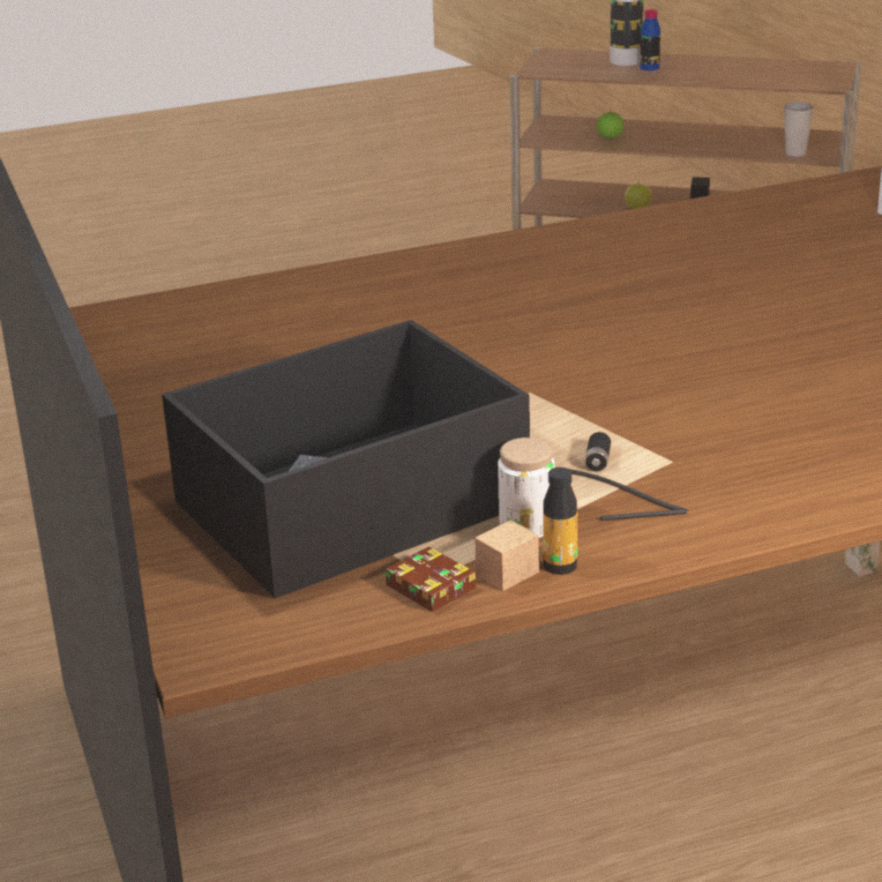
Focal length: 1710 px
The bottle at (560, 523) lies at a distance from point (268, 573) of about 0.38 meters.
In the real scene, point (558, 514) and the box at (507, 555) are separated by 0.08 meters, point to point.
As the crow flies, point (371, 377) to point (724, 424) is 0.53 meters.
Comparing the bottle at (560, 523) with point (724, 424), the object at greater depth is point (724, 424).
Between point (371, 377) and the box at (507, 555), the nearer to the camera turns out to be the box at (507, 555).
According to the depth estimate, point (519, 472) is 2.24 meters from the camera.
